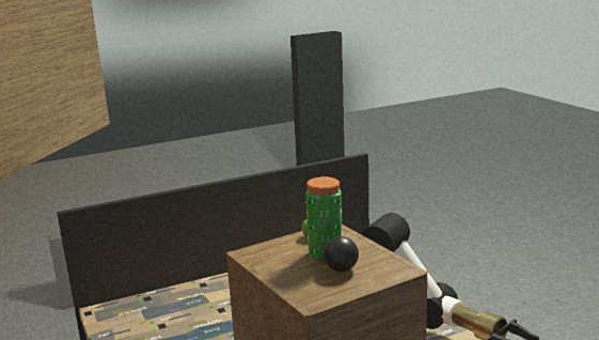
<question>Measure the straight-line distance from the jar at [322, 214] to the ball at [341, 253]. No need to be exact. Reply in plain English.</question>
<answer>The Euclidean distance from the jar at [322, 214] to the ball at [341, 253] measures 8 cm.</answer>
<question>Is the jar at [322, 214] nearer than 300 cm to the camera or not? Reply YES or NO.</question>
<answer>YES</answer>
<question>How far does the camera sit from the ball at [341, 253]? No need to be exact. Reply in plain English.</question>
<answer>The depth of the ball at [341, 253] is 120 cm.</answer>
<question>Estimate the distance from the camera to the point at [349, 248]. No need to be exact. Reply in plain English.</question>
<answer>Seen from the camera, the point at [349, 248] lies at a depth of 120 cm.</answer>
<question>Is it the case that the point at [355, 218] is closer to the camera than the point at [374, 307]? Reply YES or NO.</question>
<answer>NO</answer>
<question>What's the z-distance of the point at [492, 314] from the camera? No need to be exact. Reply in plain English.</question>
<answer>Measured from the camera, the point at [492, 314] is 159 cm away.</answer>
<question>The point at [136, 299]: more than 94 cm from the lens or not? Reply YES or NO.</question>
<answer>YES</answer>
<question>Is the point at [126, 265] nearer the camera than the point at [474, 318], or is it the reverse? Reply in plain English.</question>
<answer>The nearer to the camera, of the point at [126, 265] and the point at [474, 318], is the point at [474, 318].</answer>
